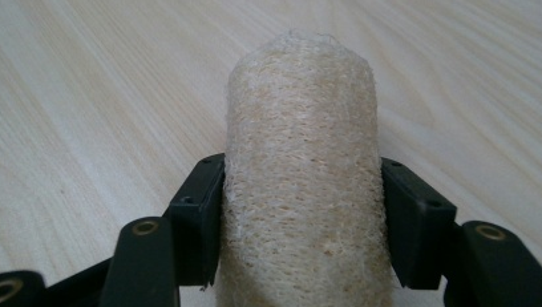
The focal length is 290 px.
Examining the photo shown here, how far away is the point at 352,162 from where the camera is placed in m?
0.07

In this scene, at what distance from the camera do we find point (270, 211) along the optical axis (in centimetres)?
6.2

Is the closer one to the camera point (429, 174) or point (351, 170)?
point (351, 170)

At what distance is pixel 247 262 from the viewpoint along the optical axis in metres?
0.06

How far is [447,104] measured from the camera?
0.434 feet

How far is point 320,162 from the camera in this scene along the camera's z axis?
2.45 inches

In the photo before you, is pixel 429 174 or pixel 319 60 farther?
pixel 429 174

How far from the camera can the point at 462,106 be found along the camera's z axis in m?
0.13

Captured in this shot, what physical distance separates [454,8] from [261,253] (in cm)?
16.7

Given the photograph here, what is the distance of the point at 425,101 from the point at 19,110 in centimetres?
18.5

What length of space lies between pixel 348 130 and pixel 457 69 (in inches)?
4.25

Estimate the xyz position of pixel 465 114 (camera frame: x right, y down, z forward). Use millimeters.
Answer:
(88, -17, 131)

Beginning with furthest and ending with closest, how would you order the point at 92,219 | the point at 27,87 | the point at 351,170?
1. the point at 27,87
2. the point at 92,219
3. the point at 351,170

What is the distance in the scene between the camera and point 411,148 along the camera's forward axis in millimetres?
125

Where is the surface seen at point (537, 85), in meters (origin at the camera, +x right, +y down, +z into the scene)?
(0.126, -0.032, 0.136)

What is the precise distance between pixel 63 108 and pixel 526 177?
0.668ft

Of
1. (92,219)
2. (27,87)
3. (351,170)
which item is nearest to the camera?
(351,170)

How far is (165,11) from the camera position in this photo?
149 millimetres

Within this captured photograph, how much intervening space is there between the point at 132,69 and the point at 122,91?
12 millimetres

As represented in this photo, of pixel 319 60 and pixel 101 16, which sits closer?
pixel 319 60

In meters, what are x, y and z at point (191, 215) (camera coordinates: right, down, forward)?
(-0.018, 0.014, 0.065)

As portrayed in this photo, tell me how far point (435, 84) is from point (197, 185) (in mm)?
122

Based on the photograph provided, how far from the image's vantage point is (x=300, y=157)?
63mm
